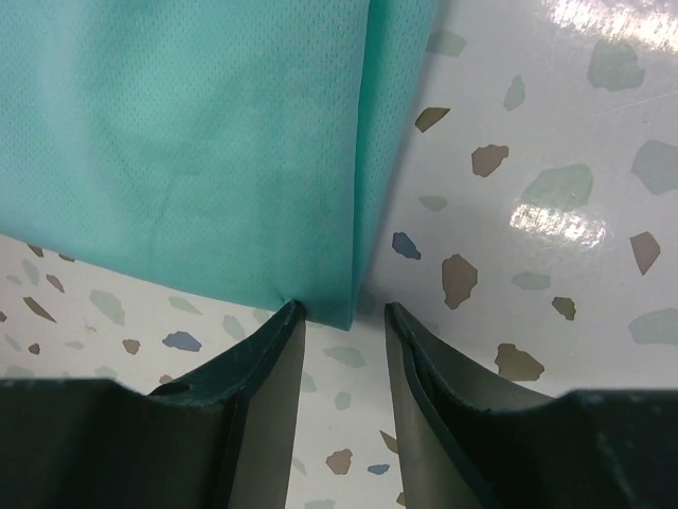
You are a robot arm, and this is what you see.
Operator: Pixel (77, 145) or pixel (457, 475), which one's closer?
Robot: pixel (457, 475)
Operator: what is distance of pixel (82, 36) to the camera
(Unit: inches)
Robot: 4.8 inches
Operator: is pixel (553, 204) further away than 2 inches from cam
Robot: yes
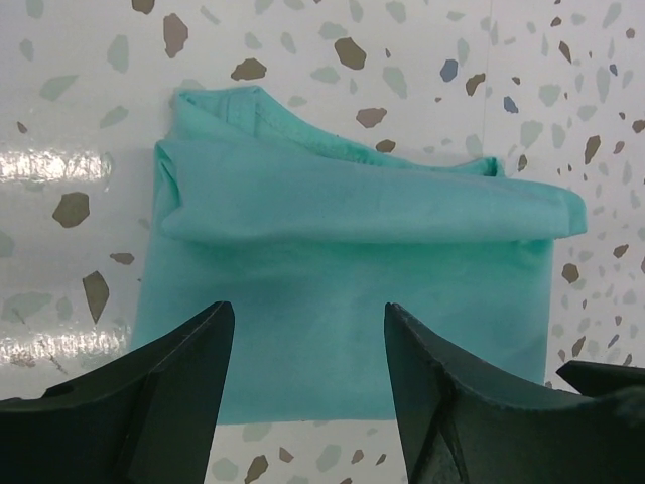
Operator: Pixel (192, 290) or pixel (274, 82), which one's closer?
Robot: pixel (192, 290)
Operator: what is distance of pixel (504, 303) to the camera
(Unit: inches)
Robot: 9.5 inches
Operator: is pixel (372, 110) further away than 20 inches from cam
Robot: no
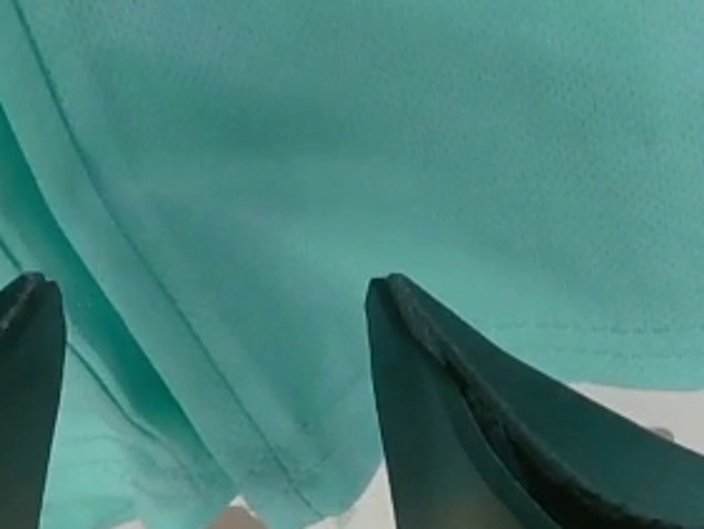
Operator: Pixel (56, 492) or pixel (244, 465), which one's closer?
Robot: pixel (244, 465)
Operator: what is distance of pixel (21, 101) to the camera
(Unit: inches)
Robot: 6.3 inches
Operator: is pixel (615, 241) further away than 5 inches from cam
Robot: yes
